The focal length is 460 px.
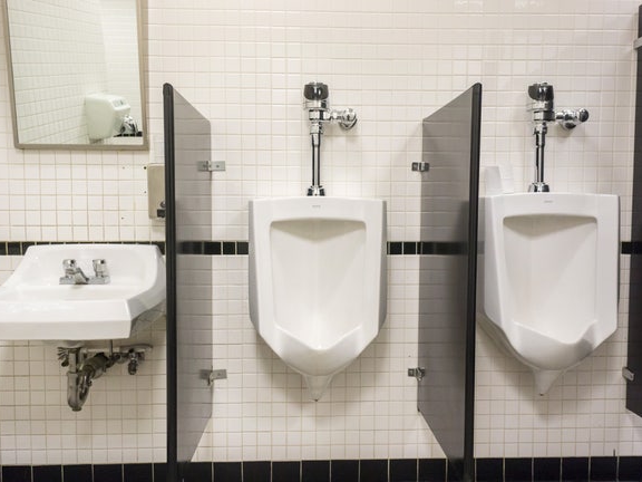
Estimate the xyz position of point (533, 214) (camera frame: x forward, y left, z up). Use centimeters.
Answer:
(153, -71, 9)

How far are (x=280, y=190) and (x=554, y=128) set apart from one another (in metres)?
1.06

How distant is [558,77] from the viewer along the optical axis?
5.67ft

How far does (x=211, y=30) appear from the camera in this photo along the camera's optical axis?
5.49 feet

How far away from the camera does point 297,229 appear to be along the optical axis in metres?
1.61

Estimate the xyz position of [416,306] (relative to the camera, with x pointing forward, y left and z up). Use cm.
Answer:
(174, -36, -25)

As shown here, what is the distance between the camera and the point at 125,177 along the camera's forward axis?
1.70 metres

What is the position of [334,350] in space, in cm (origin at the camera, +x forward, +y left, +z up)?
(146, -4, -35)

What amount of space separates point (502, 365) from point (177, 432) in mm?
1207

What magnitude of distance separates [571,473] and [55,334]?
6.26 feet

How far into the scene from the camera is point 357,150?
1.71 meters

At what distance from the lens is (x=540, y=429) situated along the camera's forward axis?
1781 millimetres

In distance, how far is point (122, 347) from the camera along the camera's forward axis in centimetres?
170

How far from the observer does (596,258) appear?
1560mm

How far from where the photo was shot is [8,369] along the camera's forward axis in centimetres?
172

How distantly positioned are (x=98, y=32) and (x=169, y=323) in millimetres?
1117

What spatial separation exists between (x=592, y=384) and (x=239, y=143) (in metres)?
1.64

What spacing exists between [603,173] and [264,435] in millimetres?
1634
